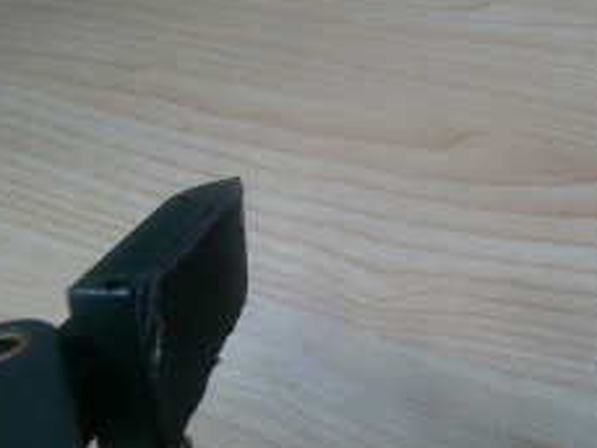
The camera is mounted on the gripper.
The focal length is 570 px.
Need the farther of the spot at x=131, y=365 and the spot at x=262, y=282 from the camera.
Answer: The spot at x=262, y=282.
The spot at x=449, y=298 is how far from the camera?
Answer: 0.14 meters.
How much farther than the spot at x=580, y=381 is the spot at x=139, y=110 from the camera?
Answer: 0.09 meters.
